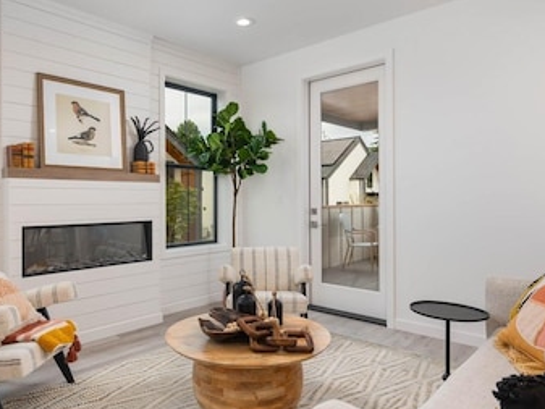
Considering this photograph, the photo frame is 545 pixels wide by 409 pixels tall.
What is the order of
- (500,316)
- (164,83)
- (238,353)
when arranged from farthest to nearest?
1. (164,83)
2. (500,316)
3. (238,353)

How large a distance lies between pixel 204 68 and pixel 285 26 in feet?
3.66

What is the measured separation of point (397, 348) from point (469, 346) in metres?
0.59

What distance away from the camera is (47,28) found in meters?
3.21

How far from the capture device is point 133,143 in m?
3.89

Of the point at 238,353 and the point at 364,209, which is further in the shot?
the point at 364,209

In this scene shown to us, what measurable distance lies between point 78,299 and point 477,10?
391 cm

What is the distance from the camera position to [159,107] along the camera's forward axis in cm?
409

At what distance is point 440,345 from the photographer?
349cm

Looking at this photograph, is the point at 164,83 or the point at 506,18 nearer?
the point at 506,18

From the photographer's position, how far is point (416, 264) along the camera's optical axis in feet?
12.3

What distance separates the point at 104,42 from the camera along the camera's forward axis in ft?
11.8

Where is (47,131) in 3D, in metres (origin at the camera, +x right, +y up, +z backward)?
(-1.81, 0.59, -3.21)

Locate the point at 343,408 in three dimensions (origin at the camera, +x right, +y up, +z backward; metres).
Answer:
(0.15, -0.46, -0.97)

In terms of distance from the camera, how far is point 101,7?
132 inches

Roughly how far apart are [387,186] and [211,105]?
2.25 metres

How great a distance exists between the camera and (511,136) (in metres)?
3.30

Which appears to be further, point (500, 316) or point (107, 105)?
point (107, 105)

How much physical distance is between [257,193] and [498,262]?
248 centimetres

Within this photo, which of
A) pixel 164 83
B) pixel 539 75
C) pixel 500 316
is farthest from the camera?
pixel 164 83

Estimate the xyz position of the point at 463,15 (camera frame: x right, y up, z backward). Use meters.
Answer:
(1.50, 1.52, -3.49)

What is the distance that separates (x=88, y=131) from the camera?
3482mm

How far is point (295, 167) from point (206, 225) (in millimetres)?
1233
